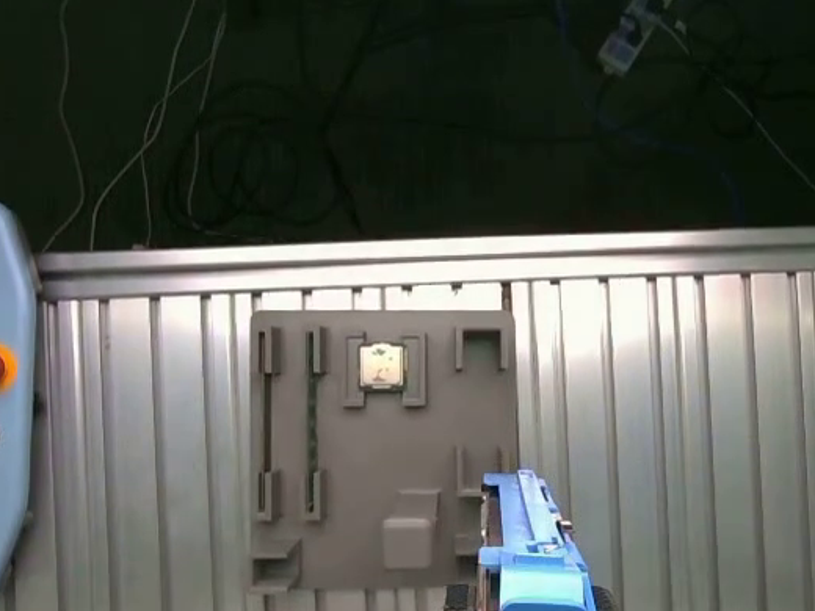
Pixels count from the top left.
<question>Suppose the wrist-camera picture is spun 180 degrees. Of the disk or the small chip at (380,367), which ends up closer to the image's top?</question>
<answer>the disk</answer>
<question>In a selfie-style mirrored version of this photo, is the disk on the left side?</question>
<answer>yes</answer>
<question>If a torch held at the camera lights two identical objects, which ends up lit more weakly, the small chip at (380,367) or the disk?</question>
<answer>the small chip</answer>
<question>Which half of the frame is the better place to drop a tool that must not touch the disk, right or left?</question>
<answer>left</answer>
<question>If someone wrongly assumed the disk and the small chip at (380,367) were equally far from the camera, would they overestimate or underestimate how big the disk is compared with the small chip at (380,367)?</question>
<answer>overestimate</answer>
